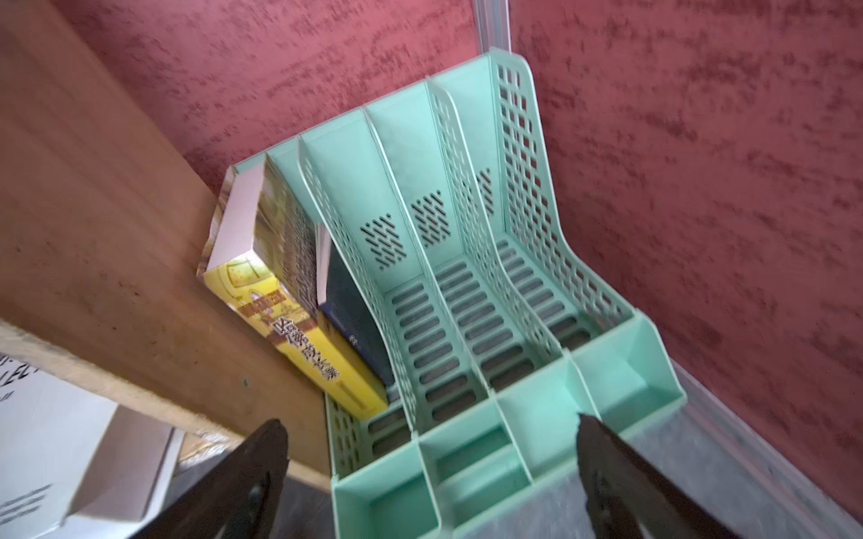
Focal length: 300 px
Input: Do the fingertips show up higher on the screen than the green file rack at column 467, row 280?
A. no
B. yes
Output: A.
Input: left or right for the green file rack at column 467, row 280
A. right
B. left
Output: A.
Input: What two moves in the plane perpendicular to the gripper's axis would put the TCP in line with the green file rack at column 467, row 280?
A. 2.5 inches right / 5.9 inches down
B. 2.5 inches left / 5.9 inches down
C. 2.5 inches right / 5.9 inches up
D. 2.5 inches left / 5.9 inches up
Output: A.
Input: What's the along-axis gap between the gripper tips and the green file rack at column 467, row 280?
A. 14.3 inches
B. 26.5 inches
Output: A.
